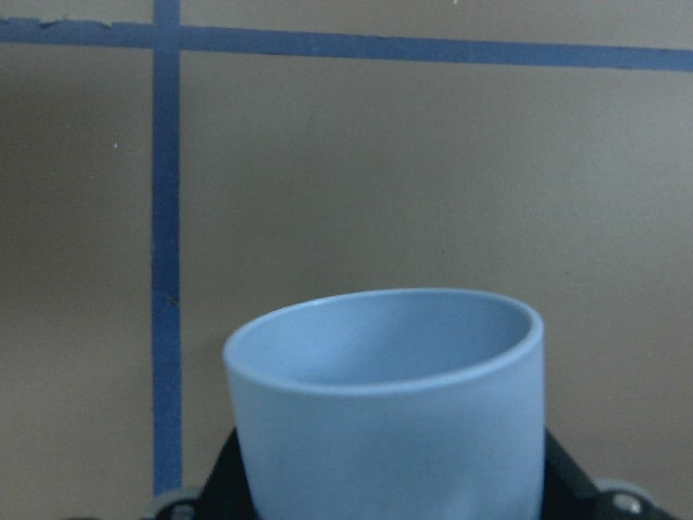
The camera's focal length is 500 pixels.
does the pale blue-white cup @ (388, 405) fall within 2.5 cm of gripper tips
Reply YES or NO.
NO
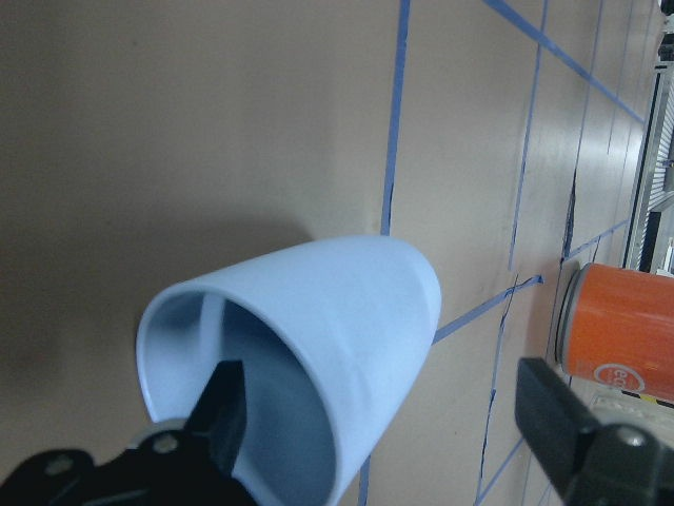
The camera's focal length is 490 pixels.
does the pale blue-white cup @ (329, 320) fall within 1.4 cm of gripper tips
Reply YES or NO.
NO
